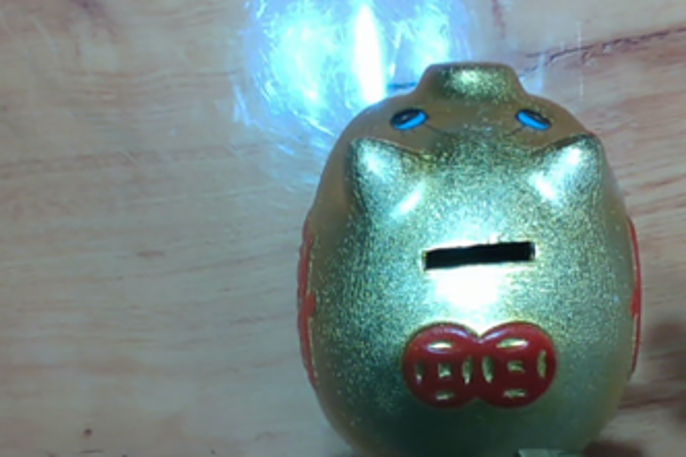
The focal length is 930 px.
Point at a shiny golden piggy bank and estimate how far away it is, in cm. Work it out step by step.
Location: (472, 257)
Endpoints: (300, 279), (639, 279)
Size in the image = 639 - 300 = 339 px
Real size ~ 12.1 cm
Distance = focal length * real size / size in the image = 930 * 12.1 / 339 = 33.2 cm
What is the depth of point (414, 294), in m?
0.307
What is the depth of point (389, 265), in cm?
30.9
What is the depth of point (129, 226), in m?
0.421
